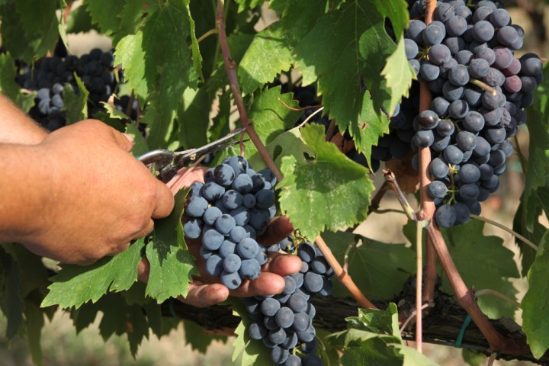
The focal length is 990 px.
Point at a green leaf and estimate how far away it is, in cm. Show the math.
Pixel: (324, 187)
Edges: (305, 126), (337, 229)
Span in the image = √((337 − 305)² + (229 − 126)²) = 108 px
Physical span ≈ 10.3 cm
Depth = focal length × physical span / span in the image = 990 × 10.3 / 108 = 94.4 cm
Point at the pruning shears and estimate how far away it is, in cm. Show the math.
Pixel: (183, 157)
Edges: (149, 167), (245, 130)
Span in the image = √((245 − 149)² + (167 − 130)²) = 103 px
Physical span ≈ 11.1 cm
Depth = focal length × physical span / span in the image = 990 × 11.1 / 103 = 106.7 cm
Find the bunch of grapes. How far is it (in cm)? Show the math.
Pixel: (232, 219)
Edges: (229, 287), (235, 156)
Span in the image = √((235 − 229)² + (287 − 156)²) = 131 px
Physical span ≈ 13.3 cm
Depth = focal length × physical span / span in the image = 990 × 13.3 / 131 = 100.5 cm
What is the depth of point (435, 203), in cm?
102.7
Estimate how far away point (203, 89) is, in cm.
124.3
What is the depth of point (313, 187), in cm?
96.9
